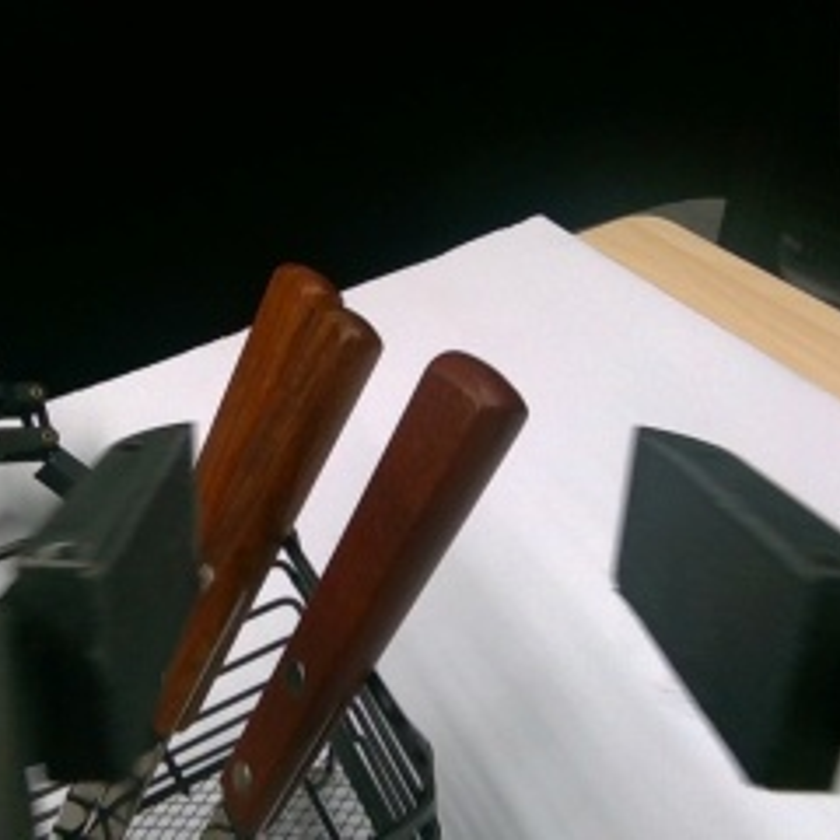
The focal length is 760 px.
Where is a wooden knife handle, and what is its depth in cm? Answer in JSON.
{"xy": [463, 418], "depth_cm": 10.5}
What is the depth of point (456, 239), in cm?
122.5
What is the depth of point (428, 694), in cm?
28.1
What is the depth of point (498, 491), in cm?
34.8
